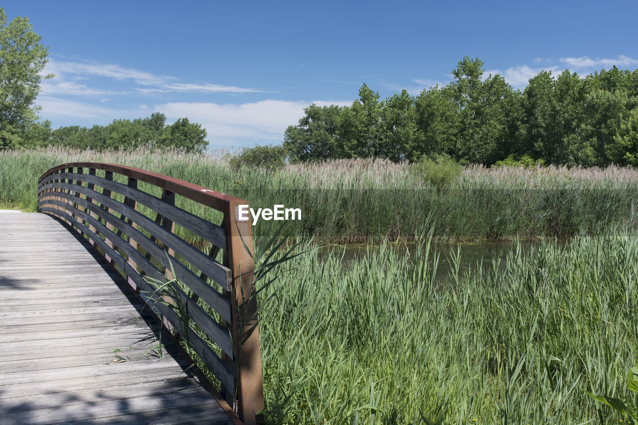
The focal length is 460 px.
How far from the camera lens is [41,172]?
52.1 ft

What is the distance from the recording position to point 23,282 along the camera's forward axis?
16.7ft

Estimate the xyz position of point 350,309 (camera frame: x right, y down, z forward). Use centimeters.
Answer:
(25, 76, 366)

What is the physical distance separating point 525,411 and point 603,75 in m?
56.8

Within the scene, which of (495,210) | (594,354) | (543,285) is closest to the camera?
(594,354)

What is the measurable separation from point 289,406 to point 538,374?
1504 millimetres

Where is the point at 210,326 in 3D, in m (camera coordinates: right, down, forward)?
(-0.69, 0.72, 2.91)

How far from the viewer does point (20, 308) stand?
14.0ft

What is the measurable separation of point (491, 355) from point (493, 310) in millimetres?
572

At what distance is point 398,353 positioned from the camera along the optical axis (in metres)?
3.10

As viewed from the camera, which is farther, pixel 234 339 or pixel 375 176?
pixel 375 176

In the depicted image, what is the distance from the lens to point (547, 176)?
16.2 metres

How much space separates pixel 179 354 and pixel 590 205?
14.3m

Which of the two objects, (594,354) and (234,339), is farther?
(594,354)

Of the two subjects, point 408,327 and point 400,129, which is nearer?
point 408,327

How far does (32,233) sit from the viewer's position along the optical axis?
26.7 ft

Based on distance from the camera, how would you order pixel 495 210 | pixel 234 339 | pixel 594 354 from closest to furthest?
pixel 234 339, pixel 594 354, pixel 495 210

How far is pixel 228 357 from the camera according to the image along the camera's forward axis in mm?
2725

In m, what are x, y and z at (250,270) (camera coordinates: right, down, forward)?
(-0.38, 0.32, 2.56)

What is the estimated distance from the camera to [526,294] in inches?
184

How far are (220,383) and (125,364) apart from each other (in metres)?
0.70

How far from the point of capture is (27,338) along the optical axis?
362 cm

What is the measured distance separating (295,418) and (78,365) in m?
1.60
